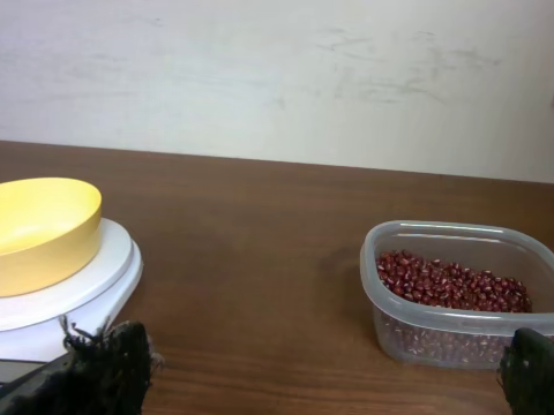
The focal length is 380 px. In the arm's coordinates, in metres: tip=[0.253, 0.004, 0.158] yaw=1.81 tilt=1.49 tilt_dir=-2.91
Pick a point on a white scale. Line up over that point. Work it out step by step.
White scale: pixel (13, 326)
Where the gripper would land: below the image
Error right in the image ≈ -0.217 m
Error up in the image ≈ 0.122 m
Image right, in the arm's axes = (cos(yaw), sin(yaw)) = (cos(1.81), sin(1.81)) = (-0.237, 0.972)
Image up, in the arm's axes = (-sin(yaw), cos(yaw)) = (-0.972, -0.237)
Move = error right × image right + error up × image up = -0.217 × (-0.237, 0.972) + 0.122 × (-0.972, -0.237) = (-0.067, -0.240) m
Goal = tip + move = (0.253, 0.004) + (-0.067, -0.240) = (0.186, -0.236) m
Distance to move = √((-0.067)² + (-0.240)²) = 0.249 m
Lined up to begin with (within 0.02 m)? 0.249 ≥ 0.02, so no
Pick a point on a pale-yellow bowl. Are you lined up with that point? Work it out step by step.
Pale-yellow bowl: pixel (32, 217)
Where the gripper would land: below the image
Error right in the image ≈ -0.261 m
Error up in the image ≈ 0.218 m
Image right, in the arm's axes = (cos(yaw), sin(yaw)) = (cos(1.81), sin(1.81)) = (-0.237, 0.972)
Image up, in the arm's axes = (-sin(yaw), cos(yaw)) = (-0.972, -0.237)
Move = error right × image right + error up × image up = -0.261 × (-0.237, 0.972) + 0.218 × (-0.972, -0.237) = (-0.150, -0.305) m
Goal = tip + move = (0.253, 0.004) + (-0.150, -0.305) = (0.103, -0.301) m
Distance to move = √((-0.150)² + (-0.305)²) = 0.340 m
Lined up (within 0.02 m)? 0.340 ≥ 0.02, so no
